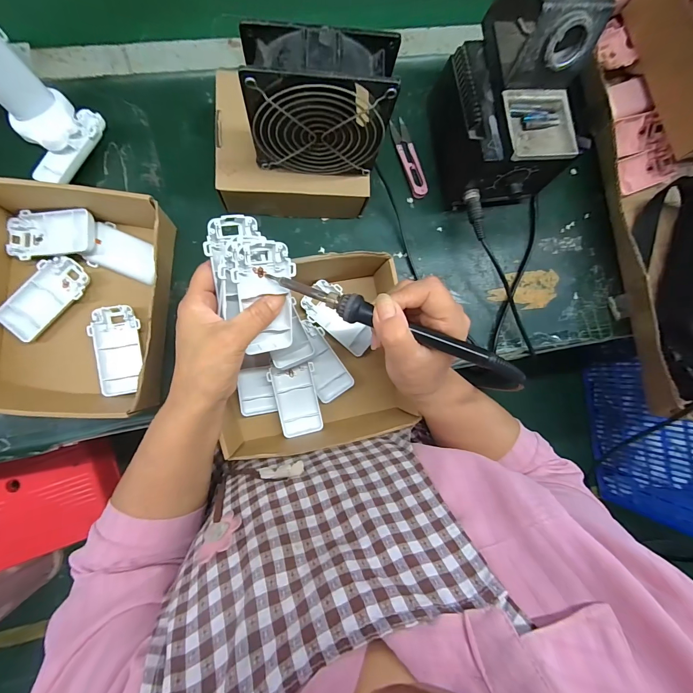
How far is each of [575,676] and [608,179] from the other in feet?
1.710

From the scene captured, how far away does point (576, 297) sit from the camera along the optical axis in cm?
46.8

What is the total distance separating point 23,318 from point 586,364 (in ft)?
5.314

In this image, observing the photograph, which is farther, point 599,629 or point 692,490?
point 692,490

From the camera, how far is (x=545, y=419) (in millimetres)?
1535

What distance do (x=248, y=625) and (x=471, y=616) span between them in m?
0.128

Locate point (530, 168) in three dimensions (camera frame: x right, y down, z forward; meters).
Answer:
(0.201, -0.195, 0.386)

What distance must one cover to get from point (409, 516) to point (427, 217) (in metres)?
0.352

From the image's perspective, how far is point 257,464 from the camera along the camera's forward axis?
13.22 inches

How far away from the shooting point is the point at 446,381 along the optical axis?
0.307 metres

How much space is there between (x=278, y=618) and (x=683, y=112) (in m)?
0.676

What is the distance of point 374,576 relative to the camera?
21.6 cm

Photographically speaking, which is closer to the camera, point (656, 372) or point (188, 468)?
point (188, 468)

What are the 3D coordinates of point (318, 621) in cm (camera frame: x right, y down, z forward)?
(-1.7, 15.9, 19.1)

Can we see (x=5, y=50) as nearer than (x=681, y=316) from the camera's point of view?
Yes

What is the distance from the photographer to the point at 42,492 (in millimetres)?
602

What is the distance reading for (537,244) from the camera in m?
0.461

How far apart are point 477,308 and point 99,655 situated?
1.555 feet

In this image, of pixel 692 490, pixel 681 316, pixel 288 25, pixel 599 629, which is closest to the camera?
pixel 599 629

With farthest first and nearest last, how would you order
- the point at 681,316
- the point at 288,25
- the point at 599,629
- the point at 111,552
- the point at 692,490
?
the point at 692,490 → the point at 681,316 → the point at 111,552 → the point at 288,25 → the point at 599,629

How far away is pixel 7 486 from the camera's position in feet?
1.889

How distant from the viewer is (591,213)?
47.8 centimetres

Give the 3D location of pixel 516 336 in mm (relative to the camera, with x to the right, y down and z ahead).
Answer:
(221, -12, 452)
